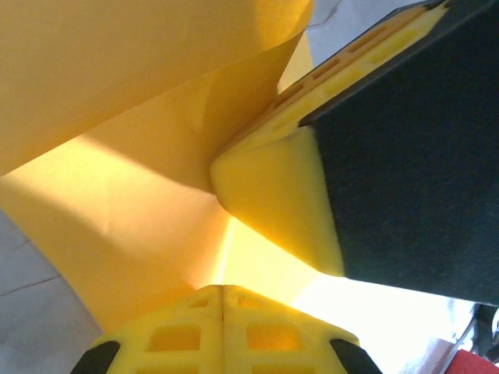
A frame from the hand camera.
Depth reading at the yellow sheet at pixel 115,202? Report lengths in centimeters. A rough figure will do. Leave out the unit.
8
What lateral and vertical jog brings the TCP onto the line toward the yellow sheet at pixel 115,202? Report lengths in centimeters. A rough figure will do. Leave out the unit. Positive means right and up.
-3, +3
